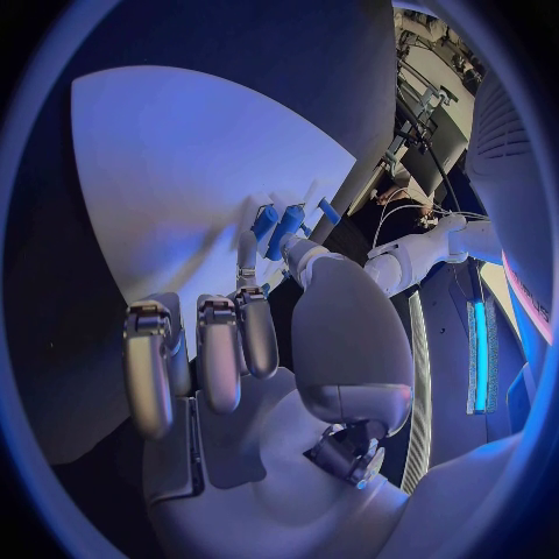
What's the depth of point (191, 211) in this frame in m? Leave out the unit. 0.089
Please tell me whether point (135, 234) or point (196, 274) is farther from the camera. point (196, 274)
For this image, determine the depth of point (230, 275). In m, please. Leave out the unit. 0.194
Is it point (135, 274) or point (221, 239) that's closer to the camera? point (135, 274)
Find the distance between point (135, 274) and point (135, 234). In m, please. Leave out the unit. 0.026
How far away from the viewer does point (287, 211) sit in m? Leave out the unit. 0.147
